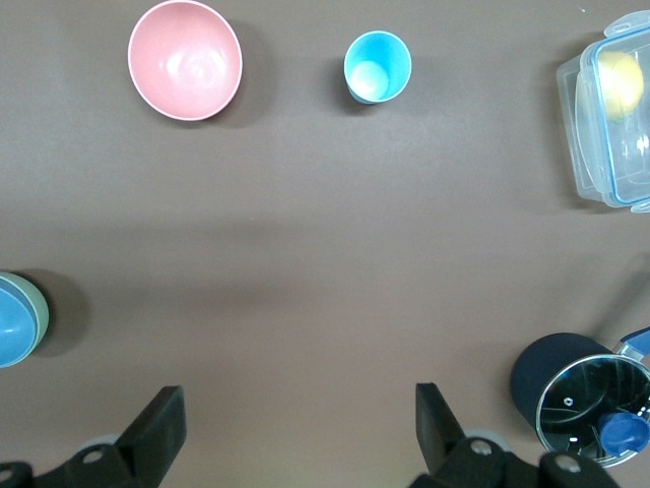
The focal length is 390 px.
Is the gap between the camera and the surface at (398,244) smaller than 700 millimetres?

yep

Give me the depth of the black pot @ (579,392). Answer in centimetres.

Estimated at 51.6 centimetres.

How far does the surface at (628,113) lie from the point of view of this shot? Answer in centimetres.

It's about 48.4 centimetres away.

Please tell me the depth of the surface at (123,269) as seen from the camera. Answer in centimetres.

56.1 centimetres, roughly.

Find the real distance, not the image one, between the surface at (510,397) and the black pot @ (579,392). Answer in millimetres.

About 112 millimetres.

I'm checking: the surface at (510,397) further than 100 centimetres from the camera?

nope

